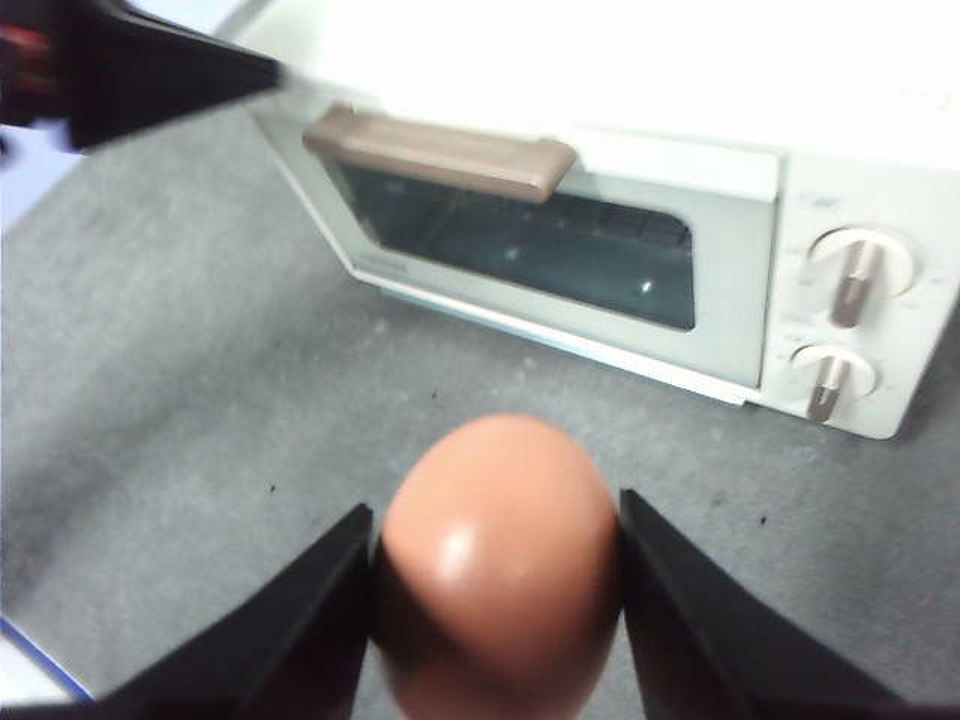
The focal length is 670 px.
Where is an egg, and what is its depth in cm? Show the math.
Location: (498, 599)
Endpoints: (375, 567), (615, 567)
Apparent span = 615 - 375 = 240 px
Physical span: about 3.8 cm
Distance = focal length * physical span / apparent span = 670 * 3.8 / 240 = 10.6 cm
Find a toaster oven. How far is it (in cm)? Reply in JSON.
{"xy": [708, 210], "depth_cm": 27.2}
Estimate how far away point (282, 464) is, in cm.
46.2
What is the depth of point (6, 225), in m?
0.72
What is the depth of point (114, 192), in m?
0.71
